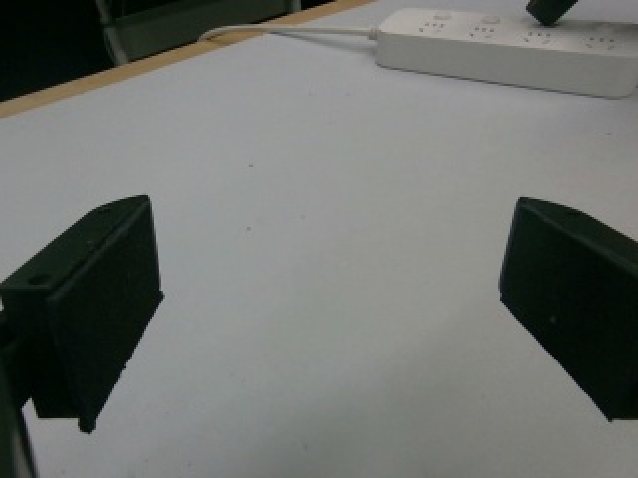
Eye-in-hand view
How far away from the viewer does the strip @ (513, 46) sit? 0.335 meters
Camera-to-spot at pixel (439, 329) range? 0.191 meters
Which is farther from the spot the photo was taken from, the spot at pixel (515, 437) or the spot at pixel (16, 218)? the spot at pixel (16, 218)
